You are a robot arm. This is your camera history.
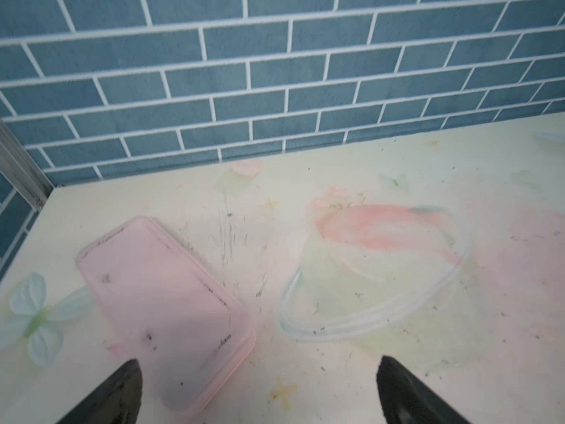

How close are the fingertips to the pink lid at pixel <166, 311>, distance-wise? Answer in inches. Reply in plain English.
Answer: The distance separating the pink lid at pixel <166, 311> from the fingertips is 6 in.
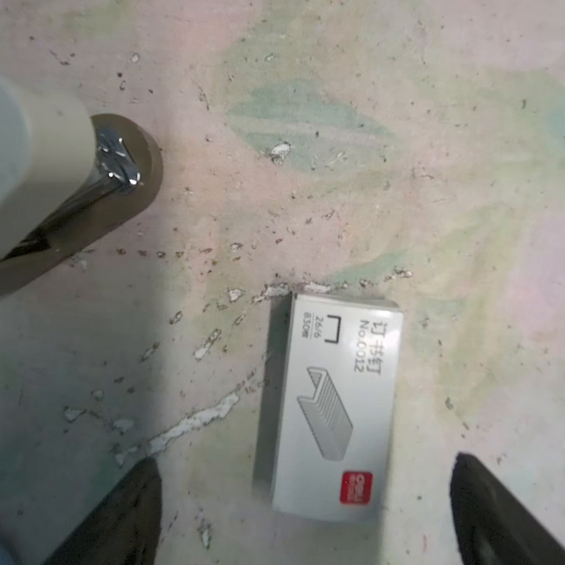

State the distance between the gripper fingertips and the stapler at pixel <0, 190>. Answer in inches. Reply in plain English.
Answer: Straight-line range from the fingertips to the stapler at pixel <0, 190>: 3 in.
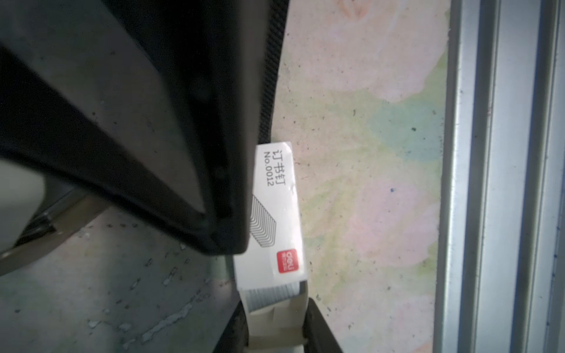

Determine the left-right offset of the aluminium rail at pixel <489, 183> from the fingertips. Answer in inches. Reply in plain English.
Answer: The left-right offset of the aluminium rail at pixel <489, 183> with respect to the end effector is 4 in to the right.
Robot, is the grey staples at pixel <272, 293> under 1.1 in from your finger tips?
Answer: Yes.
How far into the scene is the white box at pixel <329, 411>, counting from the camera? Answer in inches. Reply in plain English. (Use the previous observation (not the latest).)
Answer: Seen from the camera, the white box at pixel <329, 411> lies at a depth of 4 in.
